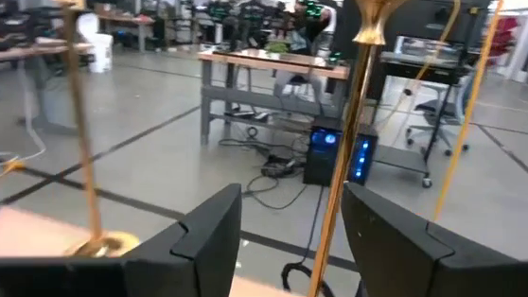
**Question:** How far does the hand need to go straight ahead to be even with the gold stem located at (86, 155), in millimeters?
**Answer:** ~98 millimeters.

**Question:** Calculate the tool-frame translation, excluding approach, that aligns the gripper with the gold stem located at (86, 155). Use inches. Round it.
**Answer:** 5 inches left, 1 inch down.

